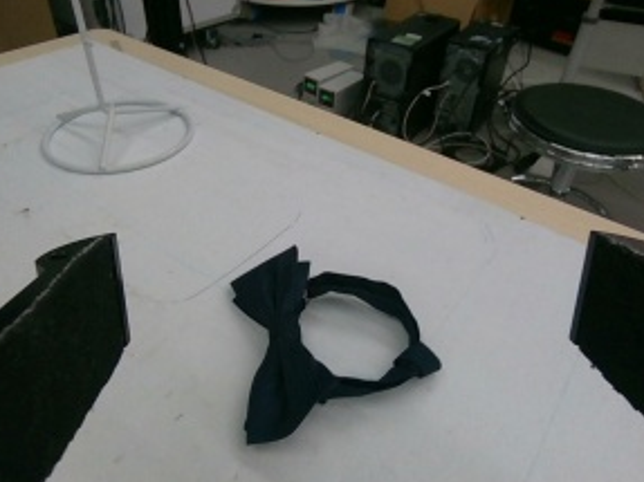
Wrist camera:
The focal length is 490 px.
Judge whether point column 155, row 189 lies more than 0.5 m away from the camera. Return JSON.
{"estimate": false}

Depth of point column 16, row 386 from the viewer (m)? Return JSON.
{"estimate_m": 0.059}

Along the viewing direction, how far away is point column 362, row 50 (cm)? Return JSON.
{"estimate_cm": 252.4}

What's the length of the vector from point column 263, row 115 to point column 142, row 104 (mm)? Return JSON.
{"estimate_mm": 129}

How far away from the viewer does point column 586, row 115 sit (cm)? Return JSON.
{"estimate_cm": 102.7}

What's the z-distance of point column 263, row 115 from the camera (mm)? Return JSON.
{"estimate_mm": 494}

